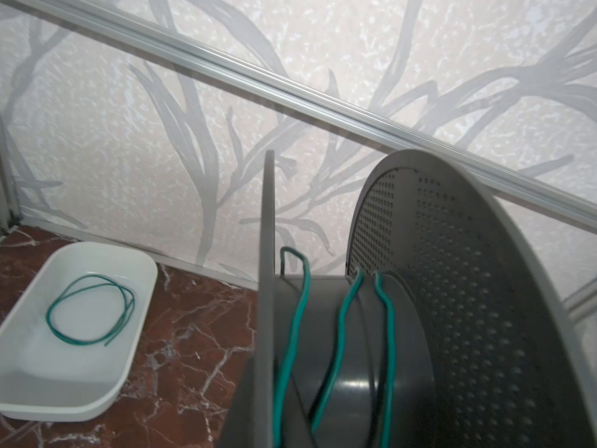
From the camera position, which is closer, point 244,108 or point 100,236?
point 244,108

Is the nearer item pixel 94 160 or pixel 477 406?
pixel 477 406

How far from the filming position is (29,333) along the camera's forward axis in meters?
0.369

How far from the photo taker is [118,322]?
439 millimetres

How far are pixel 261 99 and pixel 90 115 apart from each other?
28.6 cm

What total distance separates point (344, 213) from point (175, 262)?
1.209 feet

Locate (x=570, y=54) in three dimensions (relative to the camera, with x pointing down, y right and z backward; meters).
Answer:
(-0.219, 0.370, -0.425)

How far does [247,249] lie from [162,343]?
232 mm

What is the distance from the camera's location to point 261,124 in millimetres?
455

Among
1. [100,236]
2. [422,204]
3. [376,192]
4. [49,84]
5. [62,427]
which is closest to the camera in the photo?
[422,204]

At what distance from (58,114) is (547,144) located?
31.66 inches

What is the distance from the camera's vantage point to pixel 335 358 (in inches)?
4.24

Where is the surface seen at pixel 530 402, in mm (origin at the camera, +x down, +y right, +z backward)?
(39, 53, -74)

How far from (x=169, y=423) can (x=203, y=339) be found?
125 millimetres

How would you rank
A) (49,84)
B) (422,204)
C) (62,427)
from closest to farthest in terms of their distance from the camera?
(422,204)
(62,427)
(49,84)

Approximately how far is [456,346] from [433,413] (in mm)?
27

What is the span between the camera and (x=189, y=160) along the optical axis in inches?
19.01

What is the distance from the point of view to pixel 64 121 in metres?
0.429

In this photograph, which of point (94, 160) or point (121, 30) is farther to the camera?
point (94, 160)

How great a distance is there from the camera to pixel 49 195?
1.653ft

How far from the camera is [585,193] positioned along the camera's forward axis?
1.826ft

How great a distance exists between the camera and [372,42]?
39.9 cm

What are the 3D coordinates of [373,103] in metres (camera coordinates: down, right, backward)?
(-0.175, 0.114, -0.447)
